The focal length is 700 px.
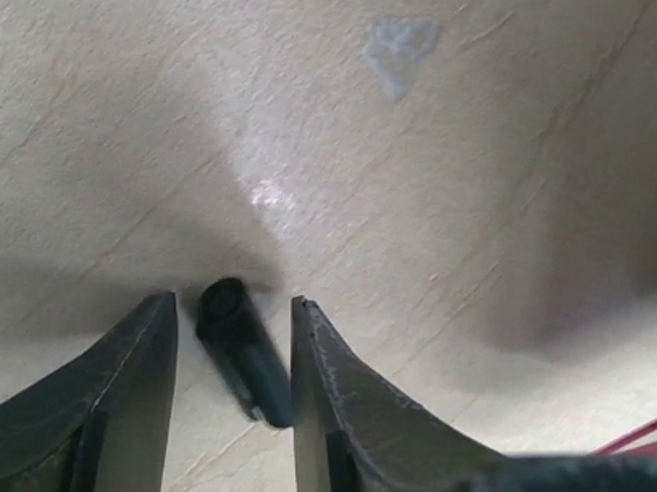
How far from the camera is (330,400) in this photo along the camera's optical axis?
0.305 ft

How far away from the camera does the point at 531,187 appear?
17.3 cm

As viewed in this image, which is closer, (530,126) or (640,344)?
(530,126)

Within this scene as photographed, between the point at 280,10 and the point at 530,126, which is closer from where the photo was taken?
the point at 280,10

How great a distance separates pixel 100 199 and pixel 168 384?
0.127 ft

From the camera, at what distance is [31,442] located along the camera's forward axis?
72 millimetres

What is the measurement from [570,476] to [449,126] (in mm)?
125

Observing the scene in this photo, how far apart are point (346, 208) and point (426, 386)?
67 millimetres

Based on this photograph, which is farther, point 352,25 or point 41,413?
point 352,25

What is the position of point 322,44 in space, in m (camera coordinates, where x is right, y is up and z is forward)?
(-0.001, 0.039, 0.132)

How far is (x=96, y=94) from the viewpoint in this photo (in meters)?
0.119

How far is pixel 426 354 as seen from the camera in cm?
19.0

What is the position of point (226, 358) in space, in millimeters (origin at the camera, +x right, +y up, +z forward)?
(-23, -25, 155)

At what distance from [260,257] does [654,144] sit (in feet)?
0.348

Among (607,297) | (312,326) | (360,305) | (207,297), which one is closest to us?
(312,326)

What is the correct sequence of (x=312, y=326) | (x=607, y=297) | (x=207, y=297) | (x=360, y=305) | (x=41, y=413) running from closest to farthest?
(x=41, y=413)
(x=312, y=326)
(x=207, y=297)
(x=360, y=305)
(x=607, y=297)

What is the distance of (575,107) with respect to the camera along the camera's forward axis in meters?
0.165

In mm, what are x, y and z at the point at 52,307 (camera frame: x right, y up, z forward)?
(-57, -13, 138)

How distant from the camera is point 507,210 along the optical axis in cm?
17.4

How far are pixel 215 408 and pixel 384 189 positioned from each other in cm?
6.8

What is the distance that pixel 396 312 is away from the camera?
0.583ft

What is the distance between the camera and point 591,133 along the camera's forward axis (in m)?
0.171

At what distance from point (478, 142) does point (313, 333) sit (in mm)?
65
